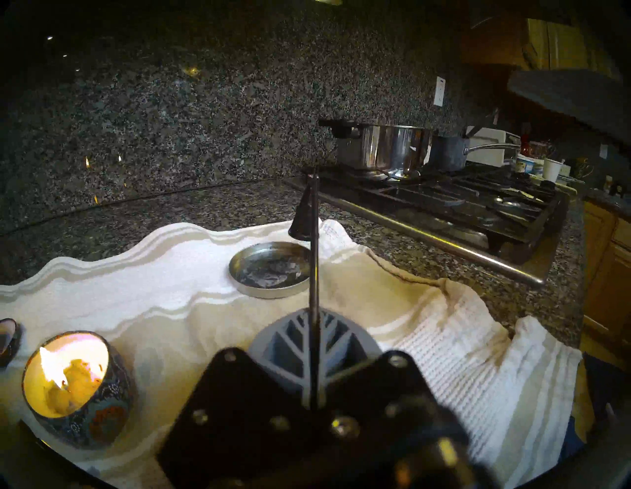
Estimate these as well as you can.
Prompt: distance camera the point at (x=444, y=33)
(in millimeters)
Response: 762 millimeters from the camera.

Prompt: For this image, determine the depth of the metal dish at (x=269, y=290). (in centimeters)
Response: Depth: 19.0 centimeters.

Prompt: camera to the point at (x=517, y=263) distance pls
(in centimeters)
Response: Close to 24.2 centimeters.

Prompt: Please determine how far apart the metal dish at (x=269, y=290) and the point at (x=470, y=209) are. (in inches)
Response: Around 13.1 inches.

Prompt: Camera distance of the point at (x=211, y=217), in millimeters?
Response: Roughly 359 millimeters.

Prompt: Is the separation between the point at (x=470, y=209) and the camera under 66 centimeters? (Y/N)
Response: Y.

